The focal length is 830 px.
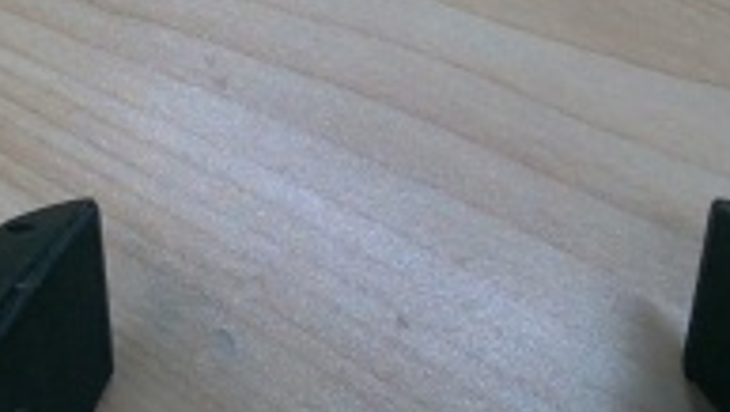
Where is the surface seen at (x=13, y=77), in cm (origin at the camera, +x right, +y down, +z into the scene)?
(-5.3, -1.9, 12.2)

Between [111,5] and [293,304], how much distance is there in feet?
0.194

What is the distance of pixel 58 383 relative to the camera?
76mm

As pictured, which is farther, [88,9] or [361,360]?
[88,9]

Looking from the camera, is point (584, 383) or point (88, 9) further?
point (88, 9)

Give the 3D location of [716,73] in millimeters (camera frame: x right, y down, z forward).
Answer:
(53, -20, 126)

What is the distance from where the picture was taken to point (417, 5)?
0.430 feet

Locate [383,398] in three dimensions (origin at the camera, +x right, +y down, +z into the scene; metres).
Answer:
(0.002, 0.024, 0.101)

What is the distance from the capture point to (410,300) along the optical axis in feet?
0.351

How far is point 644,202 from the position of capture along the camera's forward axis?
11.5 cm

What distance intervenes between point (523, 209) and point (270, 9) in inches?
2.00

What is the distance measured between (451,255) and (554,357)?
1.9 cm

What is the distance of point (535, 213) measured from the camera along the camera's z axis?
114 millimetres

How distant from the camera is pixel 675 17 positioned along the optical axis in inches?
5.17

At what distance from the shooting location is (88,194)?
113mm

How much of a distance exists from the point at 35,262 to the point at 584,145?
0.255ft

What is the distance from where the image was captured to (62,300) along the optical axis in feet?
0.251

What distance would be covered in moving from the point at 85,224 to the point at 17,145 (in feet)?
0.134

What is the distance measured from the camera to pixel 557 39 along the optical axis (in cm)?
12.9

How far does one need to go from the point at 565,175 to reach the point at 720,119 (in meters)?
0.026
